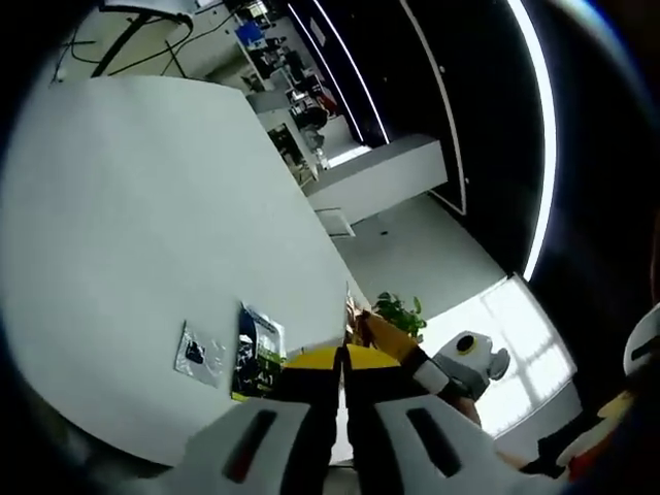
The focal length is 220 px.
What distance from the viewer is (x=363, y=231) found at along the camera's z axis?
13.001 ft

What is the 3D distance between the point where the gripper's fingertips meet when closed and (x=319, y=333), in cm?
46.0

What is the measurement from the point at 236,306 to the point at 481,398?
2565 mm

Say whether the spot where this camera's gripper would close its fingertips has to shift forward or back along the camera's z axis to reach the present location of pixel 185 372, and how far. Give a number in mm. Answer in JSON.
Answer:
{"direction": "forward", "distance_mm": 33}

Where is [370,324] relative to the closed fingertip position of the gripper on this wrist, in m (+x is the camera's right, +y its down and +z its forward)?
(0.033, 0.014, 0.048)

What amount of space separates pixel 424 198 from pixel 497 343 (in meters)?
3.051

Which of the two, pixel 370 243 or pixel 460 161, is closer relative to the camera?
pixel 460 161

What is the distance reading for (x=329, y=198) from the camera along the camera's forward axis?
118.82 inches

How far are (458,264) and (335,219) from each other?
228.1 cm

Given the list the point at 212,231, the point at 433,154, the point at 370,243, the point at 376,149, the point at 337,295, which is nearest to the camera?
the point at 212,231

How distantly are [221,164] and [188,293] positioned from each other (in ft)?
1.068

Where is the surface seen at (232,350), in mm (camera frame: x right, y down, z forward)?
(-135, 137, 243)

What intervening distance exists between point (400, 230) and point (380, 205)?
0.726 meters

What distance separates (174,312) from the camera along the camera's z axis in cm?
18.5

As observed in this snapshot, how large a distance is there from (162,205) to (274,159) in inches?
29.93

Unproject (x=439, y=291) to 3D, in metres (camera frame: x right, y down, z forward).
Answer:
(1.417, 0.594, 2.644)

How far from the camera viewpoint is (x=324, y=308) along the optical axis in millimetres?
684

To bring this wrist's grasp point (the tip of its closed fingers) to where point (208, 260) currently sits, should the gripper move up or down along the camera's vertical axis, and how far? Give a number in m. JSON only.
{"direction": "up", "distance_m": 0.031}

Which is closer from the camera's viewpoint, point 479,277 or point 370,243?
point 479,277

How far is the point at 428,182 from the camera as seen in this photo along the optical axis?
3052 mm

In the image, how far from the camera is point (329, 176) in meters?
3.092

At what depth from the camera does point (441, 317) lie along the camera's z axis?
7.848ft

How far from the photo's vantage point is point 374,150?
316.8 cm

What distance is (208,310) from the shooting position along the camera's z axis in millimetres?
240

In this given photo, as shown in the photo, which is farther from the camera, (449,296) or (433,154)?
(433,154)

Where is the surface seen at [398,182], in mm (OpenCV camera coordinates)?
(941, -952, 2999)

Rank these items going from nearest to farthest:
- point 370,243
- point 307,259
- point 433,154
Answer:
point 307,259 → point 433,154 → point 370,243
